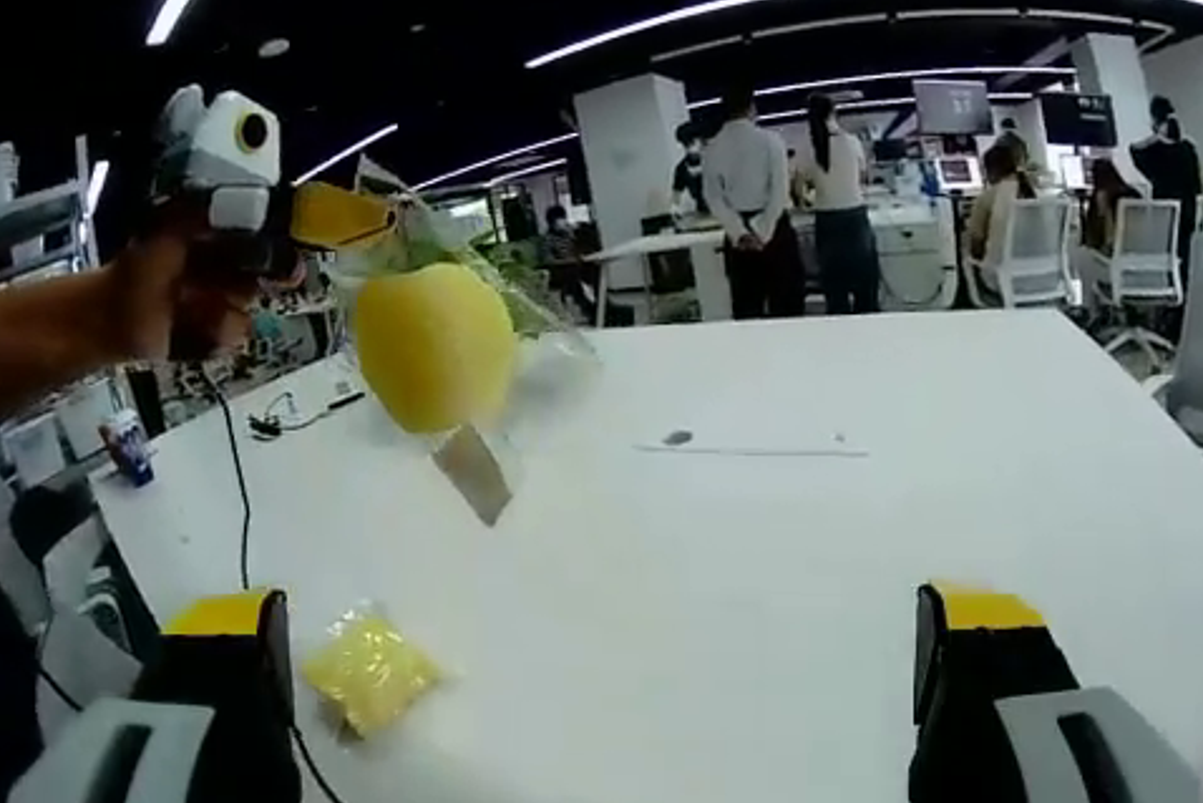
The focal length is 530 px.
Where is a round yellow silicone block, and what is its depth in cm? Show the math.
Pixel: (431, 343)
Edge pixels: (420, 271), (456, 428)
Span in pixels = √((456 − 420)² + (428 − 271)²) = 161 px
True span ≈ 6.9 cm
Depth = focal length × true span ÷ span in pixels = 530 × 6.9 ÷ 161 = 22.7 cm
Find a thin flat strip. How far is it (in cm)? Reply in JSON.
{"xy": [751, 451], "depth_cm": 61.6}
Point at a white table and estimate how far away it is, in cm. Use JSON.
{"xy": [801, 600], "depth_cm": 37.0}
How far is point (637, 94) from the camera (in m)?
5.520
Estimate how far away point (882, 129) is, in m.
6.020
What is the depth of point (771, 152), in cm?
227.5
